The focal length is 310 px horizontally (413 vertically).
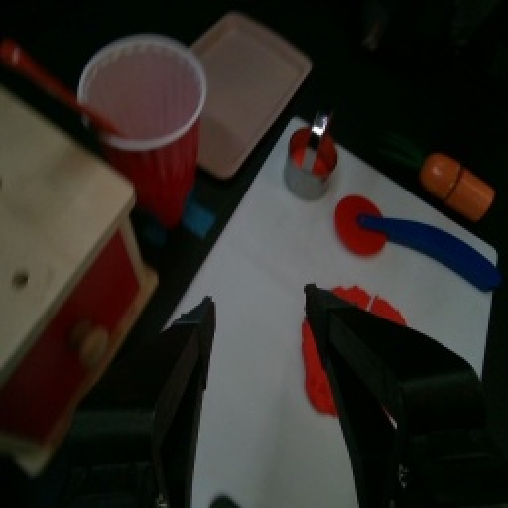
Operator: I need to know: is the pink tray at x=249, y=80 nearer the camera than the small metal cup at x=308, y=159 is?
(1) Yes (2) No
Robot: 2
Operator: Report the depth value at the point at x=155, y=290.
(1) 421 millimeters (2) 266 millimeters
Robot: 2
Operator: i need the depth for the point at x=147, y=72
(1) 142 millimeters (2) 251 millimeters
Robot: 2
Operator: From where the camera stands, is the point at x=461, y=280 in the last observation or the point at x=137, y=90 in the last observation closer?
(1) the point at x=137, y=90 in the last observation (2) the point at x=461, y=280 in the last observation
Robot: 1
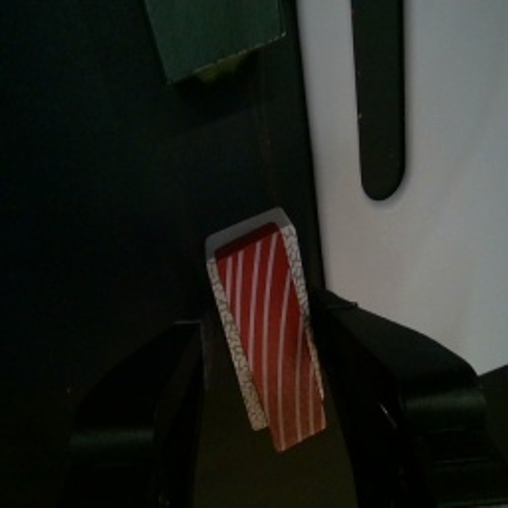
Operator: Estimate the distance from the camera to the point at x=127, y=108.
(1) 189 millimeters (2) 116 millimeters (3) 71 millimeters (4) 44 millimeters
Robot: 2
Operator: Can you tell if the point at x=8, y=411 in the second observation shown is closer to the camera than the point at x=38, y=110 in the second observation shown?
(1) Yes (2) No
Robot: 2
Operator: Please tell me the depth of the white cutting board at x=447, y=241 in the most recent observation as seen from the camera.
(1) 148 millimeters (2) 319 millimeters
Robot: 1
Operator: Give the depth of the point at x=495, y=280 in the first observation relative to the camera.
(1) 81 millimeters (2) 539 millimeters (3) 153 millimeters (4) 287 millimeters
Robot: 4
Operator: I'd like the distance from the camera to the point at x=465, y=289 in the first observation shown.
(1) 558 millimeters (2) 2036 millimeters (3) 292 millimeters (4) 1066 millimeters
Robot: 3
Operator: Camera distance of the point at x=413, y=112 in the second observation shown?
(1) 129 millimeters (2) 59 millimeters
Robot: 1
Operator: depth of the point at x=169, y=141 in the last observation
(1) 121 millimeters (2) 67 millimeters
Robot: 1
